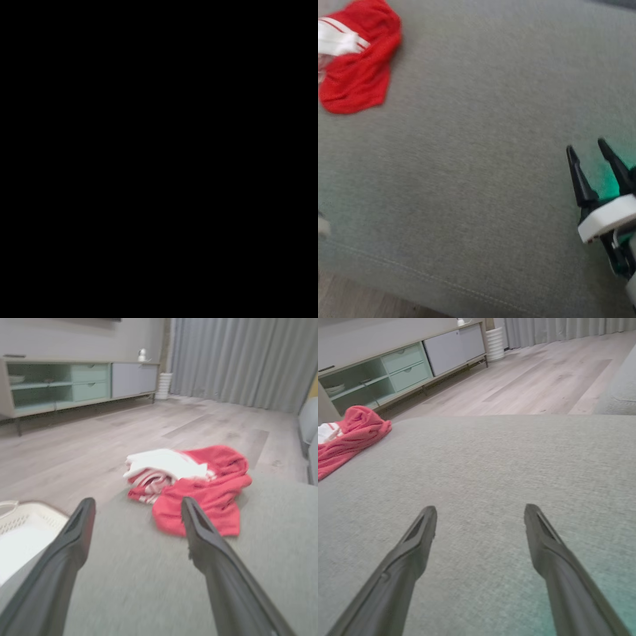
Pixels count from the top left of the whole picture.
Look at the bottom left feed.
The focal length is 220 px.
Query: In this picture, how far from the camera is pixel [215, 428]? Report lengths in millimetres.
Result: about 2153 millimetres
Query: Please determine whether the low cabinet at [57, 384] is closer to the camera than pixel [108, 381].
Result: yep
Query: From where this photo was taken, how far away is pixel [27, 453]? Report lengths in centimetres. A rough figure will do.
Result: about 125 centimetres
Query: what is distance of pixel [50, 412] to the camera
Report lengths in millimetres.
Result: about 2090 millimetres
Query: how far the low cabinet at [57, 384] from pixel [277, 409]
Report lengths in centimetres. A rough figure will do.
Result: about 303 centimetres
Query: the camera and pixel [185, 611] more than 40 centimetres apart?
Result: nope
